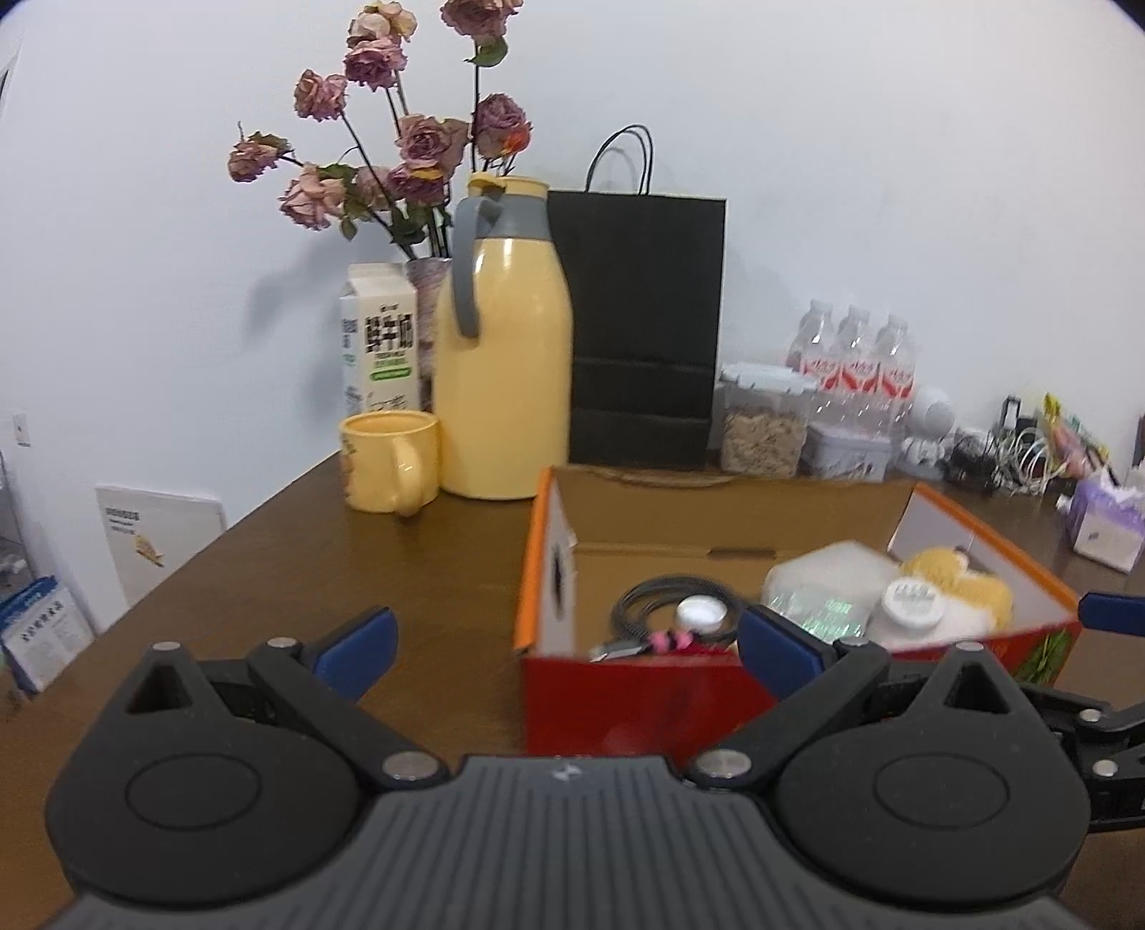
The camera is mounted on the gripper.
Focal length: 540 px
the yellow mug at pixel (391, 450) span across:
95 mm.
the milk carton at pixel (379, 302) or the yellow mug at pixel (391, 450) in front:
The yellow mug.
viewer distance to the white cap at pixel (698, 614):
323 mm.
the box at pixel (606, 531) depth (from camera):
418 mm.
